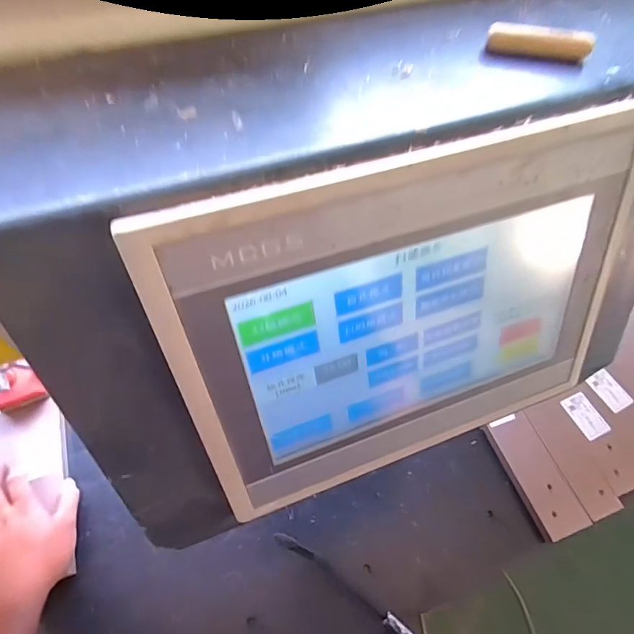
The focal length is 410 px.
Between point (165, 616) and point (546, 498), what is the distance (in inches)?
18.99

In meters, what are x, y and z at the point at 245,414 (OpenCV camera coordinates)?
(-0.028, 0.039, 0.161)

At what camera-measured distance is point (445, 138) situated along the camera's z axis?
0.138 meters

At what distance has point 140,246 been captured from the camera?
116mm

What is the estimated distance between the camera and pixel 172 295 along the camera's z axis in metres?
0.126

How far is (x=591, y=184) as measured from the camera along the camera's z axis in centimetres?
16.1

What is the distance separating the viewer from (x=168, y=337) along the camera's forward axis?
13.4 centimetres

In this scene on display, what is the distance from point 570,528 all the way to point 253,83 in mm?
591

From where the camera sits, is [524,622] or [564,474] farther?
[524,622]

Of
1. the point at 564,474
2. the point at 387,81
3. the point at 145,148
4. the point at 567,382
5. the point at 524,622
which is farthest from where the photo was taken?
the point at 524,622

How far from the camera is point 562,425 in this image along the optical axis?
0.563 meters

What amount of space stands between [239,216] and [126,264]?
0.117ft

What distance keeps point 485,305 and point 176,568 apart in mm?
477

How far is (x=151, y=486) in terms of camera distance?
0.563ft

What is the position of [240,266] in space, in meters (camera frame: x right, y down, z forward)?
(-0.024, -0.016, 0.130)

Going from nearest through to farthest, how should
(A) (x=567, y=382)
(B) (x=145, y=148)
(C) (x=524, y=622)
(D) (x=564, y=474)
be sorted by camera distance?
1. (B) (x=145, y=148)
2. (A) (x=567, y=382)
3. (D) (x=564, y=474)
4. (C) (x=524, y=622)

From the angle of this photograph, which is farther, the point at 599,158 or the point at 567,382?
the point at 567,382

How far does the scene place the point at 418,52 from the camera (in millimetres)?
160

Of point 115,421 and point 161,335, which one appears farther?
point 115,421

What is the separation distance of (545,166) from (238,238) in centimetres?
11.5

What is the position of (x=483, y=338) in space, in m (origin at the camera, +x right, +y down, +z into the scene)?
(0.079, 0.010, 0.193)

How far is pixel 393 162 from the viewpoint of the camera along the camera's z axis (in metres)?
0.131

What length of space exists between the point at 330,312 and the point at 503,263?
7.9 centimetres
